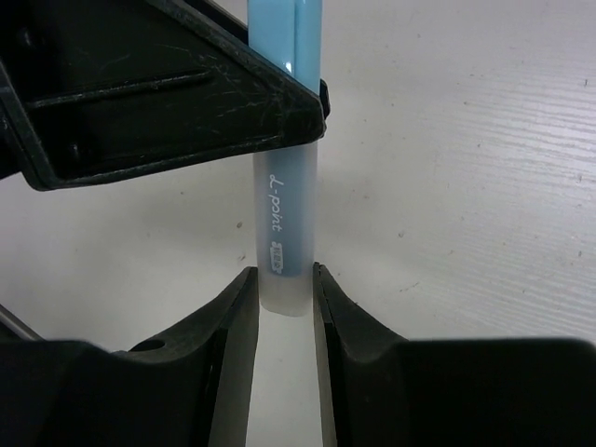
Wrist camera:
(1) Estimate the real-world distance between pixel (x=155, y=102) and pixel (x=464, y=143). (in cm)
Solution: They're about 18.4cm apart.
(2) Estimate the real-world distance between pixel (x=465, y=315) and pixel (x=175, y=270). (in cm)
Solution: They're about 23.8cm apart.
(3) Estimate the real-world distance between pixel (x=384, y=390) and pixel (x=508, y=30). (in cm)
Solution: They're about 24.6cm apart.
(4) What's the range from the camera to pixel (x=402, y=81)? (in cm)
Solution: I'd say 24.1cm.
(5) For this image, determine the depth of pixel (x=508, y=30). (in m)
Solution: It's about 0.213m away.
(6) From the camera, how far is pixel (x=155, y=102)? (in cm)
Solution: 10.5cm from the camera.
